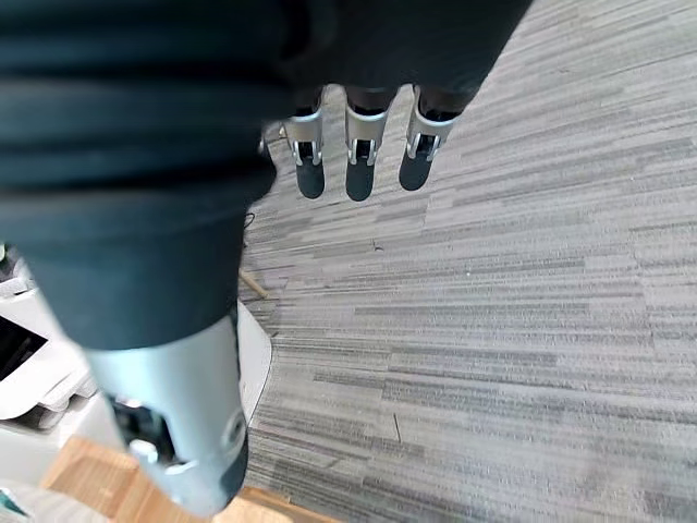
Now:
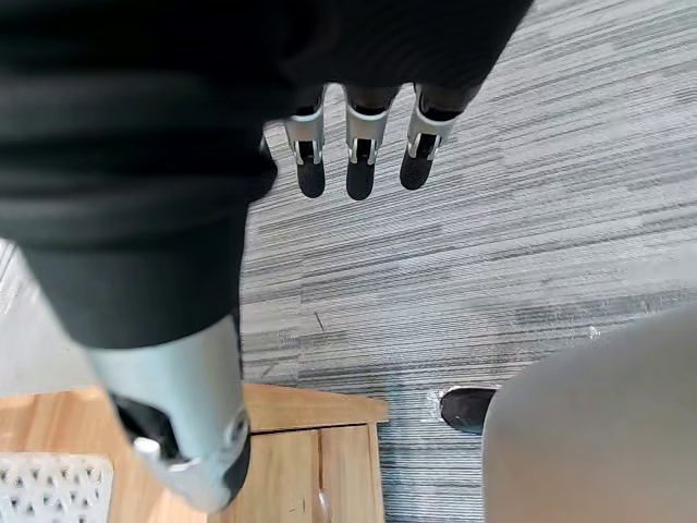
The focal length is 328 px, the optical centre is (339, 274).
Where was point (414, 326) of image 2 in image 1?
[507, 469]
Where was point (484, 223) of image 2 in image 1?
[612, 368]
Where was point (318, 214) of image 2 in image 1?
[416, 309]
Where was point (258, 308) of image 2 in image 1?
[338, 391]
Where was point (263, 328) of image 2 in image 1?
[337, 414]
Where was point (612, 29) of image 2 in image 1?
out of view
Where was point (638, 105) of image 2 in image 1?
out of view
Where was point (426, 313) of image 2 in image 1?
[525, 458]
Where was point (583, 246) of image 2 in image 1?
out of view
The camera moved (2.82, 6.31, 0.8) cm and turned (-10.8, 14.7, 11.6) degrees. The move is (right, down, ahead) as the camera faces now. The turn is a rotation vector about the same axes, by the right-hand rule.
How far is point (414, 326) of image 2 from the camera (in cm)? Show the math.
Match in image 1: (507, 469)
Lens distortion: small
Without the rotation = (507, 469) rotated by (10.8, -14.7, -11.6) degrees = (427, 357)
Shift in y = 357 - 326 = 31 px
Pixels from centre = 357 - 274 = 83 px
Depth = (focal length · move down - pixels from centre · move ahead) / shift = (328 · 6.31 - 83 · 0.8) / 31 = (2069.68 - 66.4) / 31 = 2003.28 / 31 = 64.6 cm
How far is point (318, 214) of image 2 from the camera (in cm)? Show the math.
Match in image 1: (416, 309)
Lens distortion: small
Without the rotation = (416, 309) rotated by (10.8, -14.7, -11.6) degrees = (330, 240)
Shift in y = 240 - 214 = 26 px
Pixels from centre = 240 - 274 = -34 px
Depth = (focal length · move down - pixels from centre · move ahead) / shift = (328 · 6.31 - (-34) · 0.8) / 26 = (2069.68 - (-27.2)) / 26 = 2096.88 / 26 = 80.6 cm
